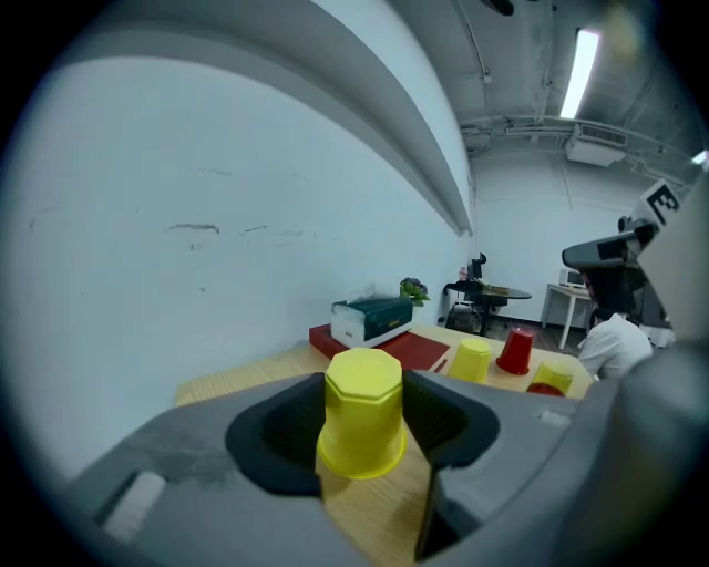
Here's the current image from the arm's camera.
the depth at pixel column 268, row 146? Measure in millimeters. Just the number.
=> 247
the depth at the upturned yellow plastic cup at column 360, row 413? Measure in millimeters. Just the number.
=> 75
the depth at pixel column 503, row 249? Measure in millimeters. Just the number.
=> 2290
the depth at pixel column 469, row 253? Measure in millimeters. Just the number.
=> 2645
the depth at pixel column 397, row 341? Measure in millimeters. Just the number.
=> 315
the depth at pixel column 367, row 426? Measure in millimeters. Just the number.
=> 75
